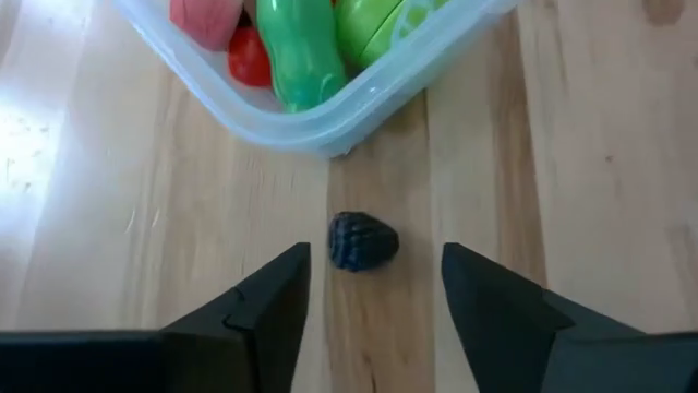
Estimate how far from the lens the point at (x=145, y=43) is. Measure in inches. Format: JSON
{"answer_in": 7.3}
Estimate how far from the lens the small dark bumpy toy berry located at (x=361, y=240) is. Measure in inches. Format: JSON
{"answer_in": 5.0}
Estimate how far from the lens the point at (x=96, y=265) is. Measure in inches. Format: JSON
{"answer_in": 6.1}
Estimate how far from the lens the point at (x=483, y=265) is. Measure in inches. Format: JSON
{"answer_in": 3.4}
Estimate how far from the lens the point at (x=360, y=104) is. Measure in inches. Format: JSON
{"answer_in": 3.7}
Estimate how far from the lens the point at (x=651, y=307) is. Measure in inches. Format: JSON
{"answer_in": 5.2}
